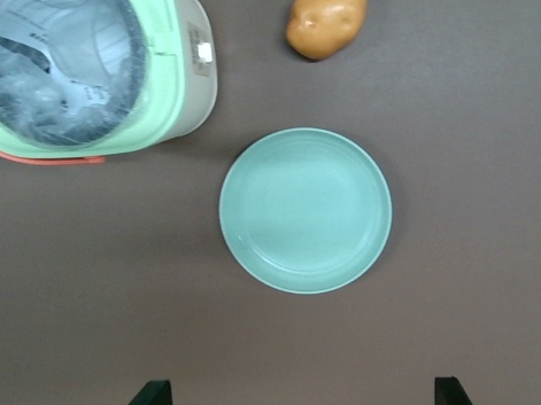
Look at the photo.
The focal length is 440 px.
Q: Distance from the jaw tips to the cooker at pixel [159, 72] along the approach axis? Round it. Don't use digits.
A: Seven inches
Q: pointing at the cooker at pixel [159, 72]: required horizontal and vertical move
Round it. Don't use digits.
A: Left by five inches; up by six inches
